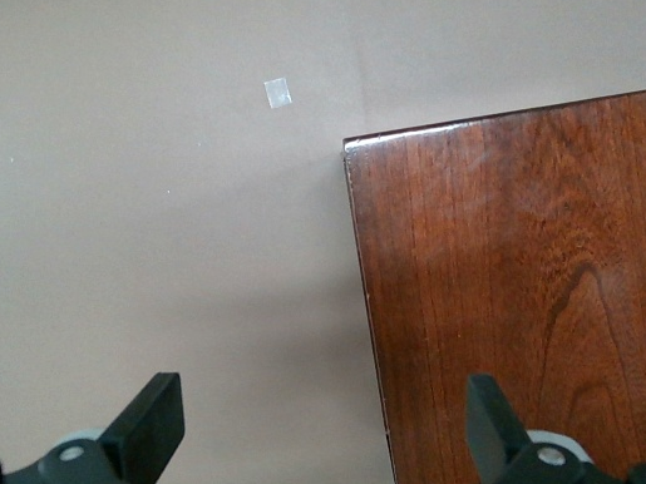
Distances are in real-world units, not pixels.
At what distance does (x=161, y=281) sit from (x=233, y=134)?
18.8 centimetres

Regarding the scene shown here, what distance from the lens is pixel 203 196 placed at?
54.5 cm

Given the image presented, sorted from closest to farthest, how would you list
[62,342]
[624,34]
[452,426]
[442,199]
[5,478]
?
[5,478]
[442,199]
[452,426]
[624,34]
[62,342]

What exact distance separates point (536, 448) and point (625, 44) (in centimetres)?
54.6

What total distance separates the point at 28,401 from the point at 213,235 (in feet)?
1.016

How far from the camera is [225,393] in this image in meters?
0.578

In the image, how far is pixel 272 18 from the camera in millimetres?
514

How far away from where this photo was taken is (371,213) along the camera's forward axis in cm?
33.7

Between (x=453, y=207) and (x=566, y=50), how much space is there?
303 mm

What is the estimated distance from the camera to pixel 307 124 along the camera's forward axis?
53.0 cm

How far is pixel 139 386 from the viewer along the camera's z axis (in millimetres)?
580

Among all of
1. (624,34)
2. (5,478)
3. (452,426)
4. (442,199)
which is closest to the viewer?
(5,478)

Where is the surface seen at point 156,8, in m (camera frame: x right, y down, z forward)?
(-0.180, -0.252, 0.516)

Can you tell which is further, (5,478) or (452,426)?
(452,426)

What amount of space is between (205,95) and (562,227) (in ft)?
1.257

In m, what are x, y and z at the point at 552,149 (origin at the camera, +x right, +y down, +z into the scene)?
(0.157, -0.063, 0.330)

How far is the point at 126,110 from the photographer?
20.98 inches

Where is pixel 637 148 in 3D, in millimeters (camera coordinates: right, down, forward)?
(216, -64, 329)

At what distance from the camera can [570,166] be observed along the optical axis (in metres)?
0.331

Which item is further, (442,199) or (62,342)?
(62,342)

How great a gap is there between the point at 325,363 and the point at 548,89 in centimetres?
39.2

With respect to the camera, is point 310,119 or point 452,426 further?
point 310,119

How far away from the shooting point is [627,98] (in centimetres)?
32.5
